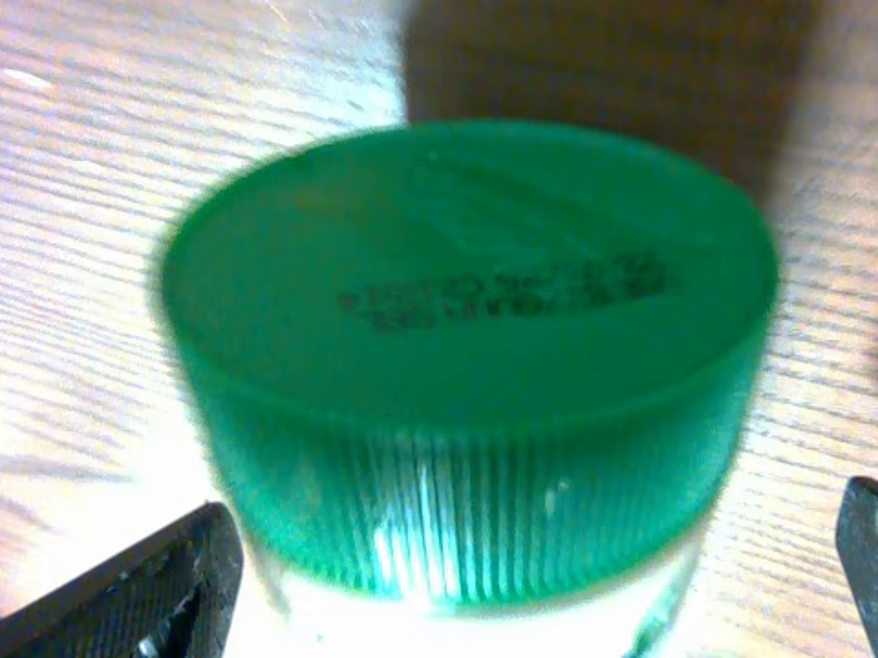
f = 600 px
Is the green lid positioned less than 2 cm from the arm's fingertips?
No.
